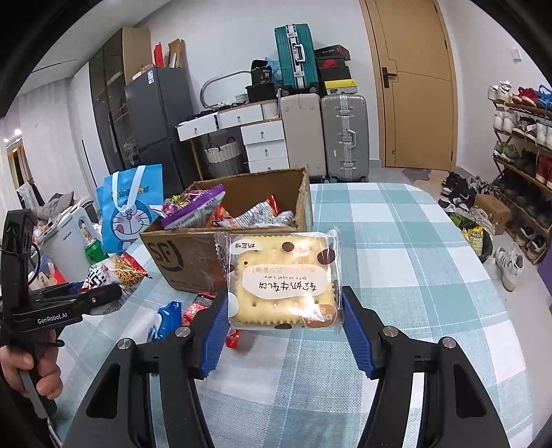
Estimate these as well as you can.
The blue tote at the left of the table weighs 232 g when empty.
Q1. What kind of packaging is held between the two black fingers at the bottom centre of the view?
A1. Bag

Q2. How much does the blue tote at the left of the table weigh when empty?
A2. The blue tote weighs 232 g when empty.

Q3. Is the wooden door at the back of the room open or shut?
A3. Shut

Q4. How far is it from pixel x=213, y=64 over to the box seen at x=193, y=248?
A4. 2603 millimeters

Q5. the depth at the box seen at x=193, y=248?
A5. 215 millimeters

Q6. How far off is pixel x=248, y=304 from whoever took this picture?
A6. 112 millimeters

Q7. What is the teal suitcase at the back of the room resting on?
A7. A grey suitcase

